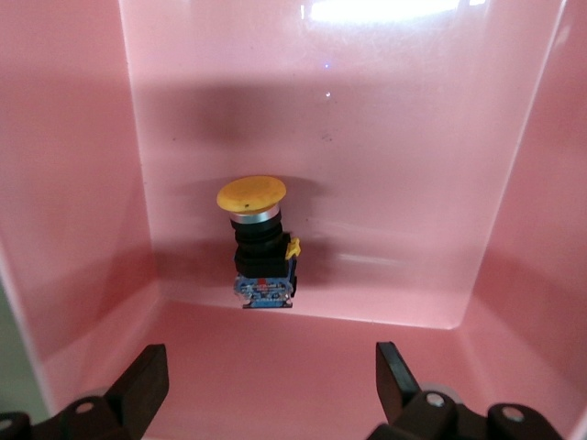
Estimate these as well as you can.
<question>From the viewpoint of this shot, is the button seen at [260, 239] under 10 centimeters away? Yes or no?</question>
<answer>No</answer>
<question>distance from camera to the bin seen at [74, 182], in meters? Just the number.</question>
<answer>0.170</answer>
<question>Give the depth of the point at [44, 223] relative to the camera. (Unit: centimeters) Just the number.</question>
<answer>15.6</answer>
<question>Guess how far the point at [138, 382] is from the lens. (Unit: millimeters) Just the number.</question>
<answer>122</answer>
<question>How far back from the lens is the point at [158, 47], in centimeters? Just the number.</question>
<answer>18.7</answer>
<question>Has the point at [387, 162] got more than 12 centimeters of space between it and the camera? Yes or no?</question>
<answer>Yes</answer>
